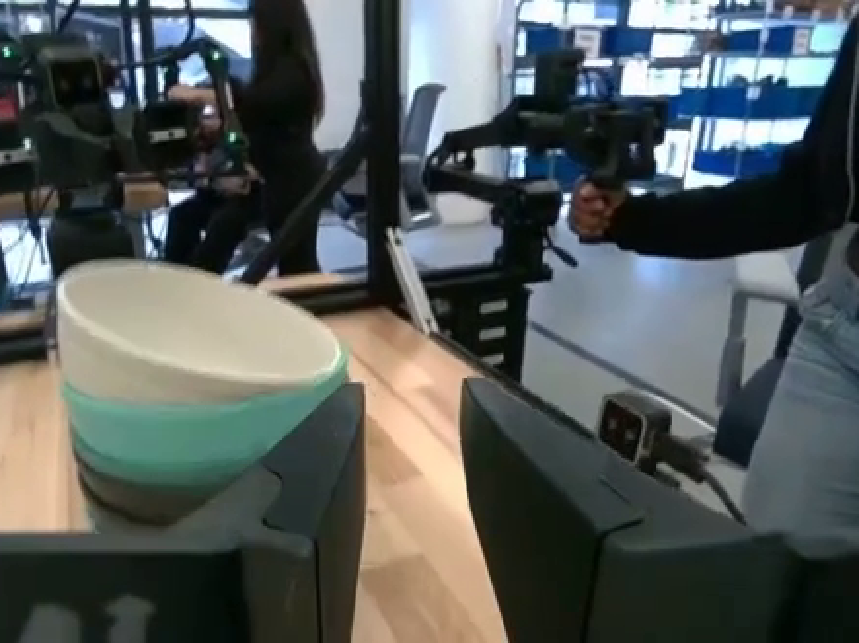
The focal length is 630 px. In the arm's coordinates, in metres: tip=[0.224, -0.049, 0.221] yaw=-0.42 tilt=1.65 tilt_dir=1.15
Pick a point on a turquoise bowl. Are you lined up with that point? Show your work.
Turquoise bowl: at (174, 445)
Going straight down, the gripper lands: below the image
Error right in the image ≈ -0.091 m
Error up in the image ≈ 0.148 m
Image right, in the arm's axes = (cos(yaw), sin(yaw)) = (cos(-0.42), sin(-0.42)) = (0.913, -0.408)
Image up, in the arm's axes = (-sin(yaw), cos(yaw)) = (0.408, 0.913)
Move = error right × image right + error up × image up = -0.091 × (0.913, -0.408) + 0.148 × (0.408, 0.913) = (-0.023, 0.172) m
Goal = tip + move = (0.224, -0.049) + (-0.023, 0.172) = (0.201, 0.123) m
Distance to move = √((-0.023)² + 0.172²) = 0.174 m
Lined up (within 0.02 m)? 0.174 ≥ 0.02, so no
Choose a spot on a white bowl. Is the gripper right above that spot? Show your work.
White bowl: at (178, 338)
Going straight down, the gripper lands: below the image
Error right in the image ≈ -0.117 m
Error up in the image ≈ 0.255 m
Image right, in the arm's axes = (cos(yaw), sin(yaw)) = (cos(-0.42), sin(-0.42)) = (0.913, -0.408)
Image up, in the arm's axes = (-sin(yaw), cos(yaw)) = (0.408, 0.913)
Move = error right × image right + error up × image up = -0.117 × (0.913, -0.408) + 0.255 × (0.408, 0.913) = (-0.003, 0.281) m
Goal = tip + move = (0.224, -0.049) + (-0.003, 0.281) = (0.221, 0.232) m
Distance to move = √((-0.003)² + 0.281²) = 0.281 m
Lined up (within 0.02 m)? 0.281 ≥ 0.02, so no
